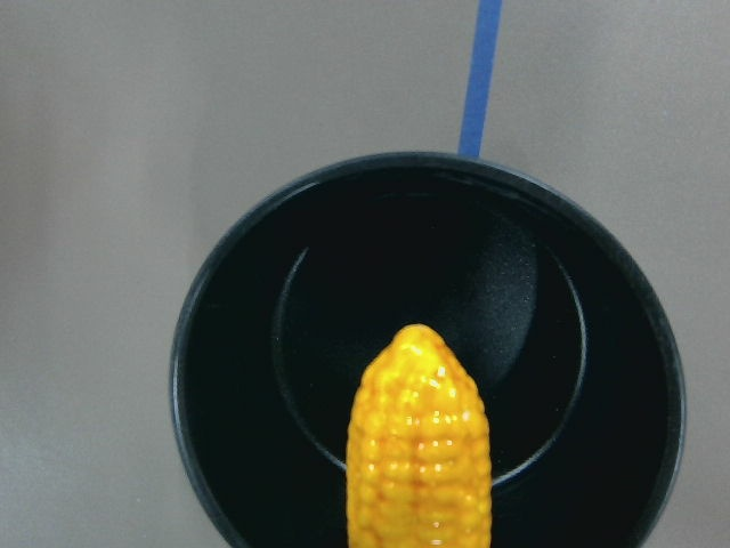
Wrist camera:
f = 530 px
Operator: How much extra distance from the camera does the surface at <107, 363> have compared with the surface at <374, 370>?
A. 153 millimetres
B. 218 millimetres
Robot: A.
Operator: How much extra distance from the camera does the surface at <334, 50> have compared with the surface at <226, 255>?
A. 46 millimetres
B. 71 millimetres
Robot: B.
Operator: How much extra distance from the camera does the surface at <240, 62> have compared with the surface at <657, 459>?
A. 188 millimetres
B. 89 millimetres
C. 845 millimetres
D. 399 millimetres
Robot: B.
Operator: Tell me the distance between the camera and the surface at <664, 437>.
A. 92 millimetres
B. 168 millimetres
Robot: B.
Operator: Give me the direct distance from the surface at <374, 370> to the surface at <657, 459>.
A. 53 millimetres
B. 399 millimetres
C. 203 millimetres
D. 103 millimetres
Robot: D.
